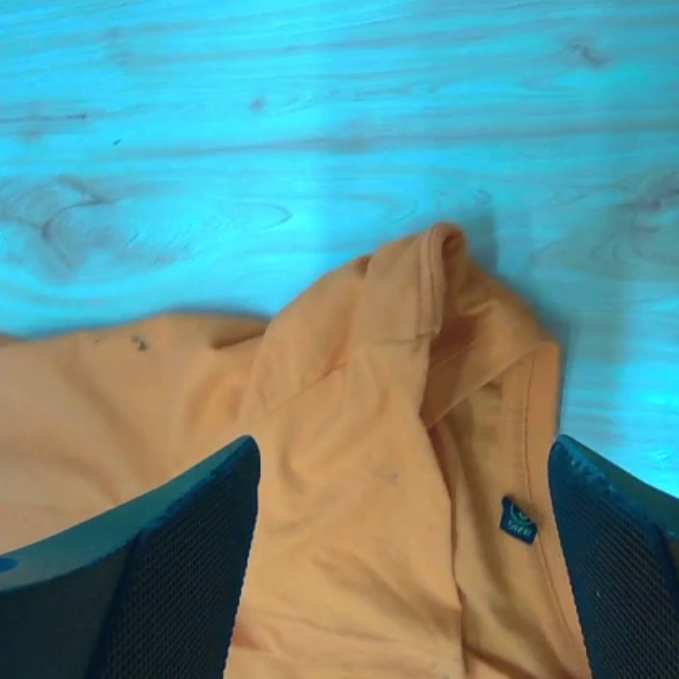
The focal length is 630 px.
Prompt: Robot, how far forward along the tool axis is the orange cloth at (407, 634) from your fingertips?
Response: Estimated 18 mm.

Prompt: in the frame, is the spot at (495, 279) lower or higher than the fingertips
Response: The spot at (495, 279) is higher in the frame.

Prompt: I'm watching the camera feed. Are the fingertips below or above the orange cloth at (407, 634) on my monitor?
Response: In the picture, the fingertips are above the orange cloth at (407, 634).

